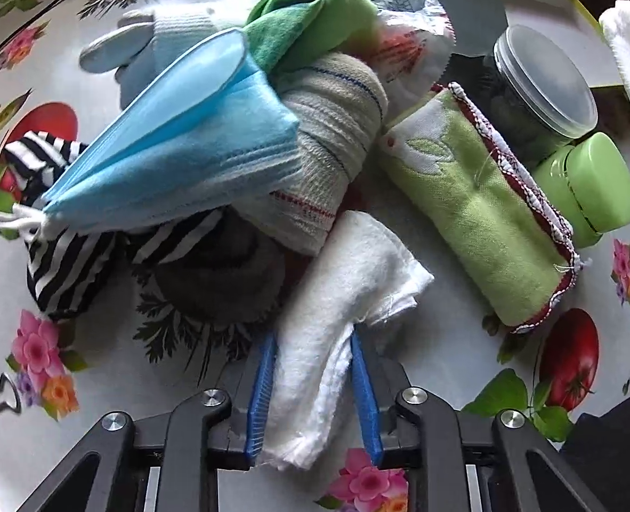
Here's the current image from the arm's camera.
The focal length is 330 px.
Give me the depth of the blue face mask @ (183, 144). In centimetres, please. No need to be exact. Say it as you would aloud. Eight centimetres
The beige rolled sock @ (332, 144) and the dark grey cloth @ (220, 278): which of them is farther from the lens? The dark grey cloth
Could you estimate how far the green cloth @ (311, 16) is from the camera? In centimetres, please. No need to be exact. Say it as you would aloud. Nine centimetres
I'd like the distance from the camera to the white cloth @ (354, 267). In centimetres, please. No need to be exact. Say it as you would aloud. Twelve centimetres
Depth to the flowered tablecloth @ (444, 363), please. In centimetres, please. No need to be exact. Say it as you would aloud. Fourteen centimetres
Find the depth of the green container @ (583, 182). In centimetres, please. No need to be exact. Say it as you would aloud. Eleven centimetres
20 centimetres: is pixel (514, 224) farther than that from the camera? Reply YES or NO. NO
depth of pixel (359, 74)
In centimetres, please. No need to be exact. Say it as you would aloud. Eleven centimetres
